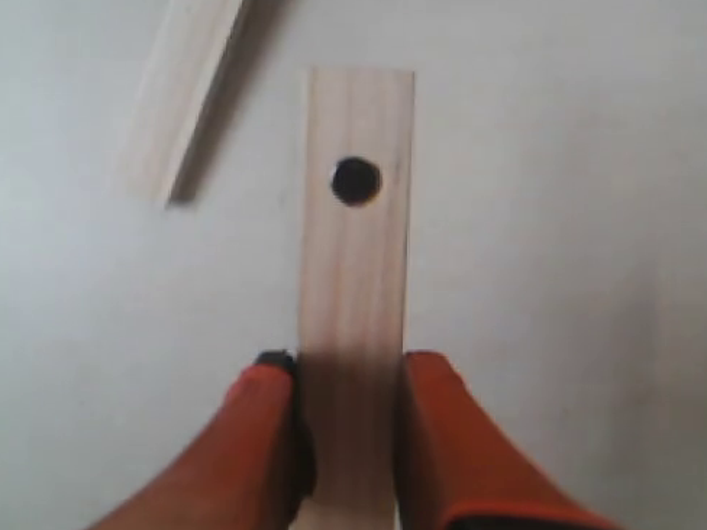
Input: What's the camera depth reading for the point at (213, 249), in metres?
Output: ~0.190 m
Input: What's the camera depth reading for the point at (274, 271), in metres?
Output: ~0.188 m
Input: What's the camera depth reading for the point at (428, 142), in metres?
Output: ~0.177 m
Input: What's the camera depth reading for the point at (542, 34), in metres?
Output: ~0.168 m
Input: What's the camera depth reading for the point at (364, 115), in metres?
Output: ~0.099 m
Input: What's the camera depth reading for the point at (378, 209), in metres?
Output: ~0.101 m
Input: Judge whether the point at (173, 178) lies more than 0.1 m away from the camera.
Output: yes
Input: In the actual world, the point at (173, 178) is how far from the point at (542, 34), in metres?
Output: ~0.101 m
